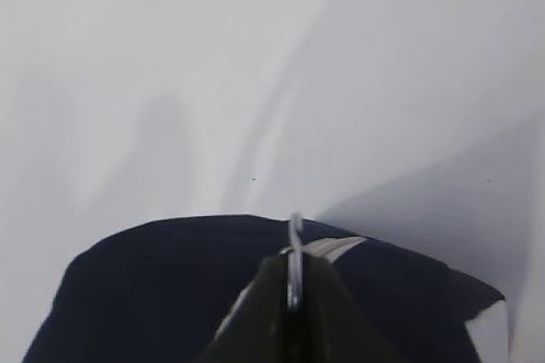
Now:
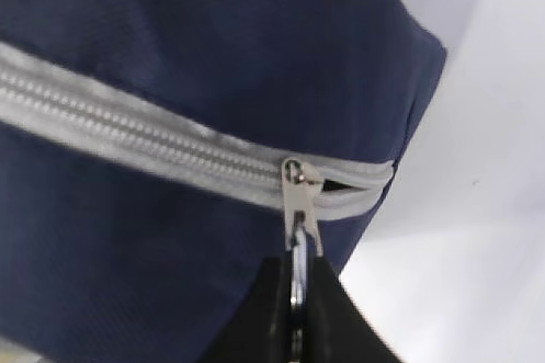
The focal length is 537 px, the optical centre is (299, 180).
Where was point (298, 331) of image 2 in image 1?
on the gripper
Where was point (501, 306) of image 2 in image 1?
out of view
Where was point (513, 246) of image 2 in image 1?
out of view
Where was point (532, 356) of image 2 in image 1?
out of view
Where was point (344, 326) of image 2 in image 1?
on the gripper
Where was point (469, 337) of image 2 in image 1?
out of view
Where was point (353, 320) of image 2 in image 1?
on the gripper
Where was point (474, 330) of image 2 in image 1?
out of view
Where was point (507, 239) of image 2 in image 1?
out of view
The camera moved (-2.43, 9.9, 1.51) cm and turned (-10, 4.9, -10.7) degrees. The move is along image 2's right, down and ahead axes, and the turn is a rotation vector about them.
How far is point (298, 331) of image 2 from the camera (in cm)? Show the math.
In image 1: it moves with the camera, so can't triangulate
Depth by eye ≈ 11.0 cm
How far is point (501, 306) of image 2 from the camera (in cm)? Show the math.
In image 1: out of view, so can't triangulate
Depth by eye ≈ 30.0 cm
